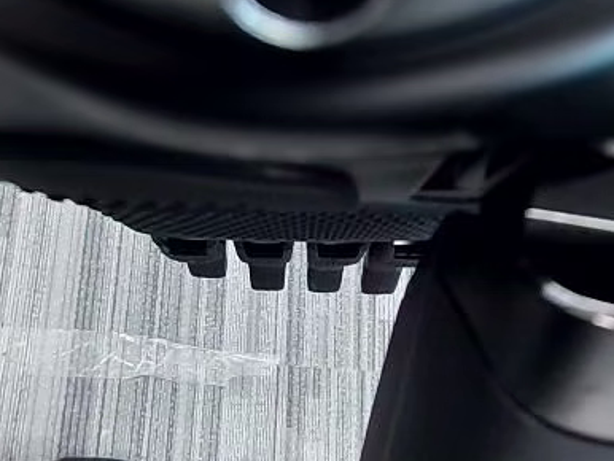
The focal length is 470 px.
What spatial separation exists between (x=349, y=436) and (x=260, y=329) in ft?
0.612

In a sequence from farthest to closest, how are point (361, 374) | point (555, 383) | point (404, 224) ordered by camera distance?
point (361, 374)
point (404, 224)
point (555, 383)

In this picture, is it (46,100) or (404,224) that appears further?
(404,224)

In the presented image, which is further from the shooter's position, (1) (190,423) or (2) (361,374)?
(2) (361,374)

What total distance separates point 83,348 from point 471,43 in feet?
1.950

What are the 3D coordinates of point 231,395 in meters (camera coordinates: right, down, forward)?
(-0.096, 0.207, 0.576)

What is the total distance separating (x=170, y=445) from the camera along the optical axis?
540 mm

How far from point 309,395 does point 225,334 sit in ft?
0.450

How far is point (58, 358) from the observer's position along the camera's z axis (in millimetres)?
540

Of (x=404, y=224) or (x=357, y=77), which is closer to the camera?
(x=357, y=77)

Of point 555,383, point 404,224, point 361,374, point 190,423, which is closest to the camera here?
point 555,383

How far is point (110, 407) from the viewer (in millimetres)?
537

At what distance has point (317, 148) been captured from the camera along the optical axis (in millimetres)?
57

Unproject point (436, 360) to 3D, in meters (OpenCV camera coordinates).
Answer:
(0.015, 0.015, 0.055)

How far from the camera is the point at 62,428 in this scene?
0.518 meters

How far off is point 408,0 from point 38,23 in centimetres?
3.6

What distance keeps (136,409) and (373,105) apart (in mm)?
580

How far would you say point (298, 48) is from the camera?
53 mm

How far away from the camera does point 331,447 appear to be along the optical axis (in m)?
0.591

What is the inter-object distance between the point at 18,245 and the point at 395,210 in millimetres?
614

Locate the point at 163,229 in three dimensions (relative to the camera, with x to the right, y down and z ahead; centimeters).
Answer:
(-2.8, 0.0, 9.4)

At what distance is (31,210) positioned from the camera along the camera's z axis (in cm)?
58.4

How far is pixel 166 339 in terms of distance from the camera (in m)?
0.576
